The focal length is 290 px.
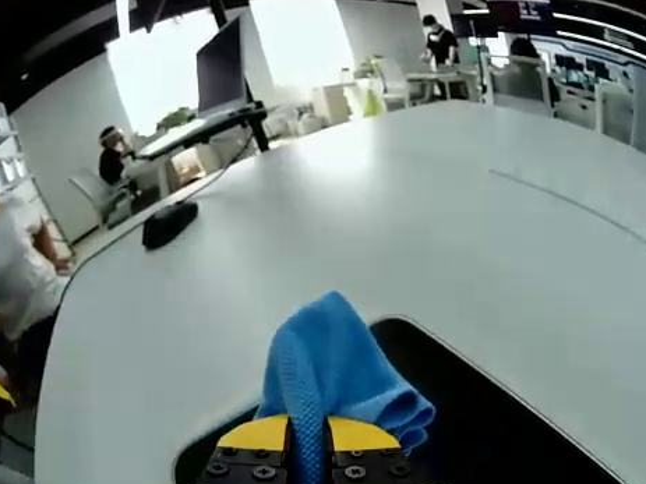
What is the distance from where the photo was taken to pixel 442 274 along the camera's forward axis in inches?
7.66

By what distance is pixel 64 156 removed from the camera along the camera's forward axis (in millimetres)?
2915

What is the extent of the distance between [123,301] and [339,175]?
30.8 cm

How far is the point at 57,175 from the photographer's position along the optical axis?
292.4 cm

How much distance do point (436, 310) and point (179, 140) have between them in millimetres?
591

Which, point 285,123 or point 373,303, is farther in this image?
point 285,123

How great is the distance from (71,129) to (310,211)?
467.1 centimetres

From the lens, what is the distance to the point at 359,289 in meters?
0.198

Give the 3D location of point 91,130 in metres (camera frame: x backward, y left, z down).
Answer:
(-3.029, 3.189, -1.765)

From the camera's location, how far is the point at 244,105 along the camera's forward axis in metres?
0.592

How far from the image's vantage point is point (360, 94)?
12.226 ft

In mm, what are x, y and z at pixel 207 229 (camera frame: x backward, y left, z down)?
(-340, 140, -18)

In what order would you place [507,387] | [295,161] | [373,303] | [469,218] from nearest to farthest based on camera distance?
[507,387]
[373,303]
[469,218]
[295,161]

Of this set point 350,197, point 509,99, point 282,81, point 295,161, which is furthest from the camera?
point 282,81

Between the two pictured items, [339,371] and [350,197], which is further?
[350,197]

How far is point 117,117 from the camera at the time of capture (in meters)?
3.179

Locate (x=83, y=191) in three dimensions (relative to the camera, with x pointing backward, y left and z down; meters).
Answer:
(-1.604, 1.710, -0.447)

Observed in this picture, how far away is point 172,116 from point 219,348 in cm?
280.1

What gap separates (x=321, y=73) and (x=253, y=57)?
1.158 m

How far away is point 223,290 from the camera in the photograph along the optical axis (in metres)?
0.227

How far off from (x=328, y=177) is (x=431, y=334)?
0.285 meters

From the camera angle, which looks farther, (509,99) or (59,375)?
(509,99)

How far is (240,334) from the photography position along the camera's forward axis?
0.602ft
